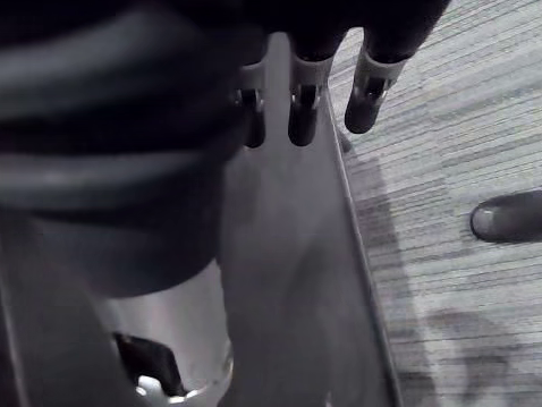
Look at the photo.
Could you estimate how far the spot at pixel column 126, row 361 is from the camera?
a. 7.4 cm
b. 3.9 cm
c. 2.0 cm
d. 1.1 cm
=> a
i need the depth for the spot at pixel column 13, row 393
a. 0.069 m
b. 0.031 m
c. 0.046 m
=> a
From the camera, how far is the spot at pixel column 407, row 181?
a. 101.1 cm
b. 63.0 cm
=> b
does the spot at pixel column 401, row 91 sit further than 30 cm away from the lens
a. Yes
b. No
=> a
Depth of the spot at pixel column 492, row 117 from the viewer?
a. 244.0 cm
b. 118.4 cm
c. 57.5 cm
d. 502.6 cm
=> c
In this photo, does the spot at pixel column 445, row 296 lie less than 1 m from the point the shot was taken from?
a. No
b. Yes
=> b
